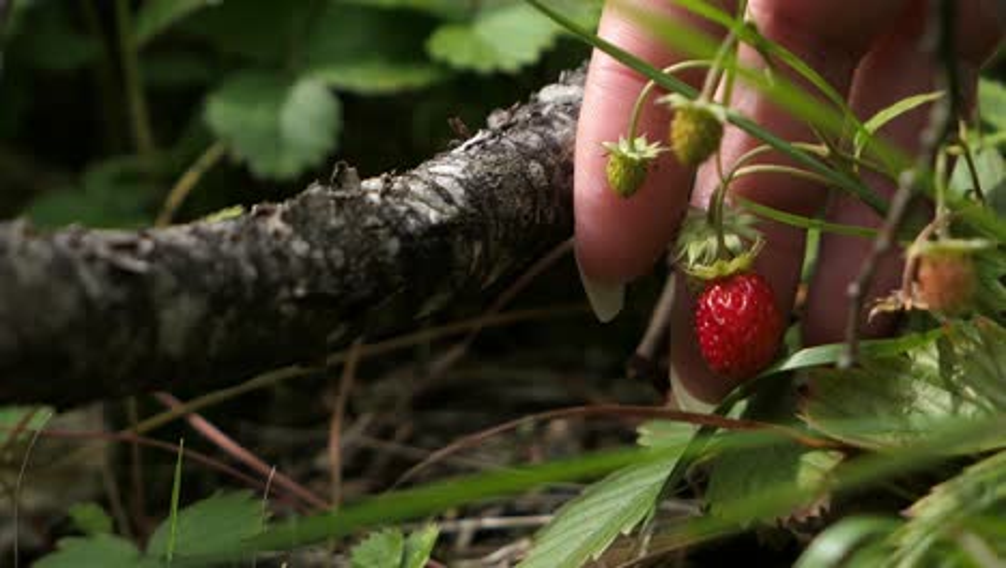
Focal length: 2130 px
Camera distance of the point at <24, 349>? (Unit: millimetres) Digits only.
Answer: 293
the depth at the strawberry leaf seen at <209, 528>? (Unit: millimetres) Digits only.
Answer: 373
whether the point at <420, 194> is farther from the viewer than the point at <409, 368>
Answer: nope
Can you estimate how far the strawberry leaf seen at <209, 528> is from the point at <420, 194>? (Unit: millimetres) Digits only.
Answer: 71
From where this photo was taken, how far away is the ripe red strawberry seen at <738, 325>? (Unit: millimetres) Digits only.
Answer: 357
